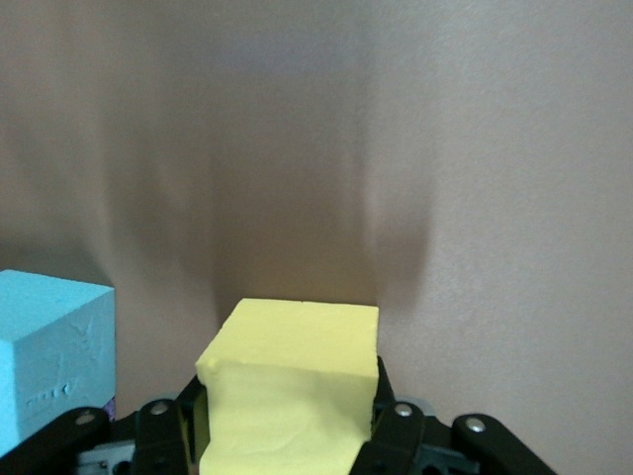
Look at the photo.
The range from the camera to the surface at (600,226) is 157 mm.
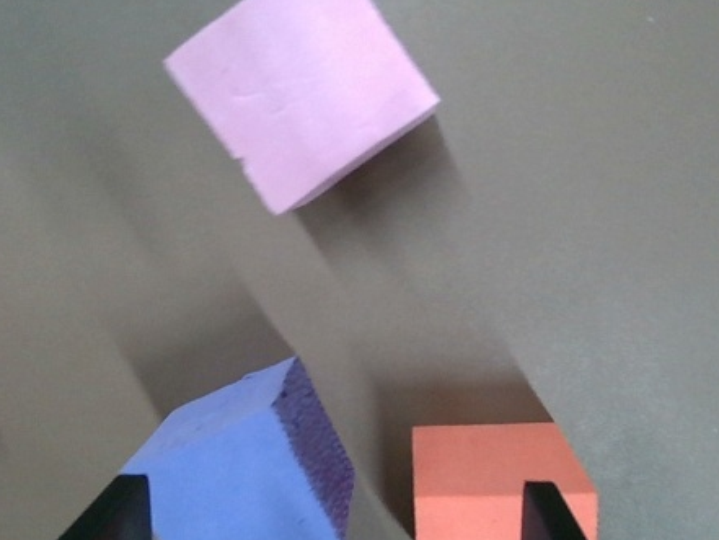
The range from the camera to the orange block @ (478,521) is 216 mm.
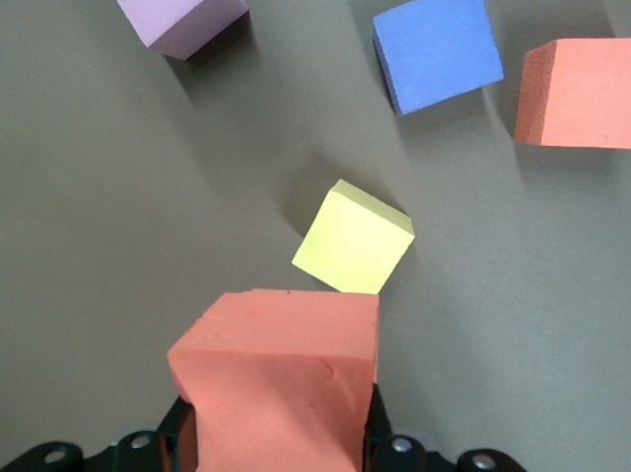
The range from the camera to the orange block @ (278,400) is 125 mm.
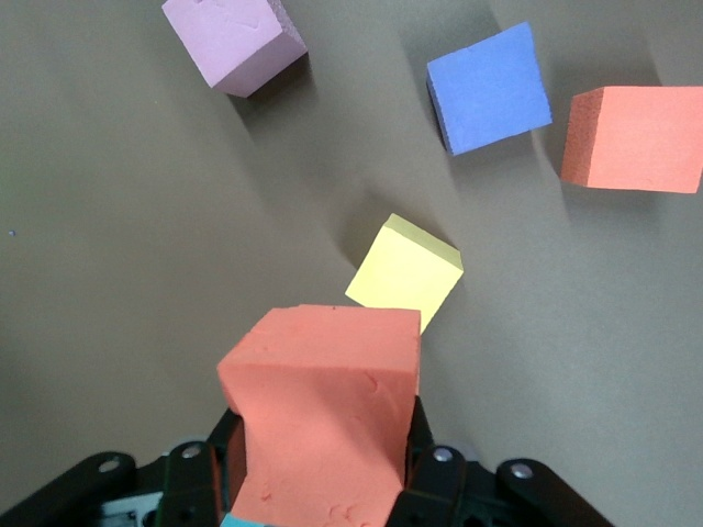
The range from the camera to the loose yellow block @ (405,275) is 299 mm.
